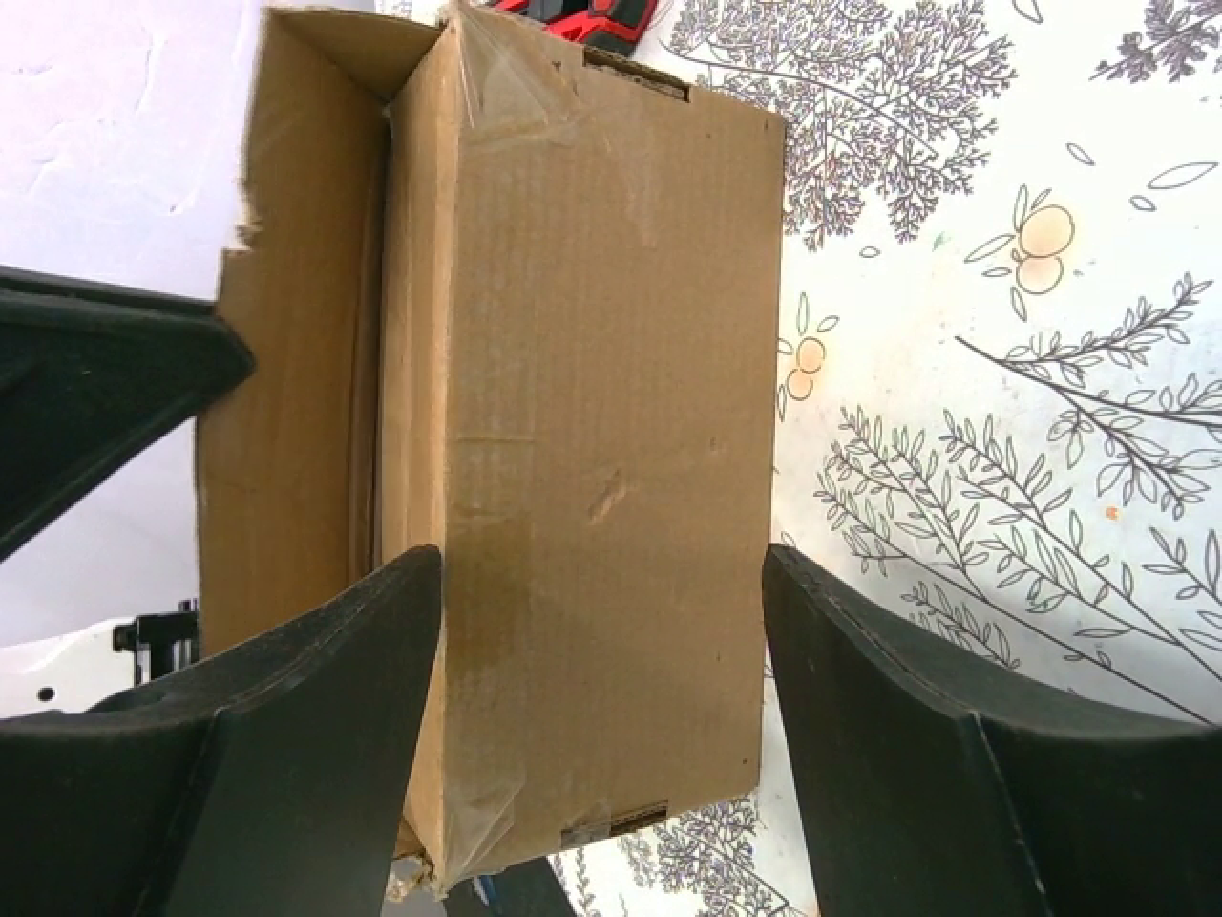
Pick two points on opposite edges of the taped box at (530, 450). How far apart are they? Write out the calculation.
Real size ≈ 13.5 cm
Endpoints: (199, 437), (769, 460)
Size in the image = √((769 − 199)² + (460 − 437)²) = 570 px
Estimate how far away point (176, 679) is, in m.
0.08
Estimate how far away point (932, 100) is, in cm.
16.0
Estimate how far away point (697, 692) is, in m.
0.19
